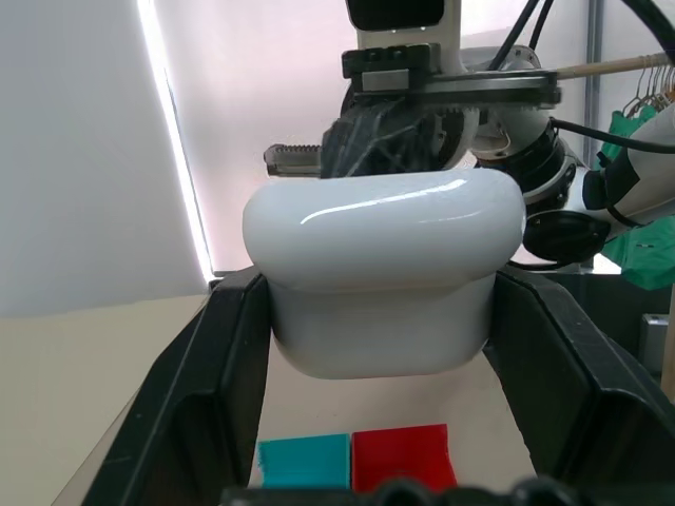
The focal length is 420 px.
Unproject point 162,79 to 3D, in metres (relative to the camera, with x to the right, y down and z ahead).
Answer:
(-0.427, -0.425, 0.995)

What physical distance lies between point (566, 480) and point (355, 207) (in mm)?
57

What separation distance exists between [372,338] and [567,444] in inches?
1.59

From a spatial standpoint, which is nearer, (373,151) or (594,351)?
(594,351)

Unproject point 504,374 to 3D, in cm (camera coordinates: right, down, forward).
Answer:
(3.5, 2.6, 8.8)

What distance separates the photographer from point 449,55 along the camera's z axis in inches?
6.66

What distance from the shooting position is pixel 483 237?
0.072m

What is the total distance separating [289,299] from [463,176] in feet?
0.138

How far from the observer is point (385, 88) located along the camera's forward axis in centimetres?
14.9

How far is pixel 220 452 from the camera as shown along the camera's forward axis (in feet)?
0.216

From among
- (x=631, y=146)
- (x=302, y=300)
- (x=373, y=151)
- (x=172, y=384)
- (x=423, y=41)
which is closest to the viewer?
(x=172, y=384)

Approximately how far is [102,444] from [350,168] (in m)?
0.405

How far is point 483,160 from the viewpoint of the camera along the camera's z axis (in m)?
0.310

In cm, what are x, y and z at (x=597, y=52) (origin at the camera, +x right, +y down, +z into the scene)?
(57.0, -44.7, 90.1)

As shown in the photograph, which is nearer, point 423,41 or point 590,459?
point 590,459

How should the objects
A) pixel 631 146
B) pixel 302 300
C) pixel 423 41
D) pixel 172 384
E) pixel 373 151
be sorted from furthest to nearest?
pixel 631 146 > pixel 423 41 > pixel 373 151 > pixel 302 300 > pixel 172 384

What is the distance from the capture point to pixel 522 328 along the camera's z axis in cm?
7.8

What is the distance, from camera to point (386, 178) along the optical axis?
0.266 feet

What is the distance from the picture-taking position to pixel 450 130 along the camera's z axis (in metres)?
0.179

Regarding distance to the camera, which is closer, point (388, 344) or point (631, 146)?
point (388, 344)

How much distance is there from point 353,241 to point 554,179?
282 millimetres

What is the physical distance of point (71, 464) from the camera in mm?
360

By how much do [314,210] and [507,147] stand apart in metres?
0.254
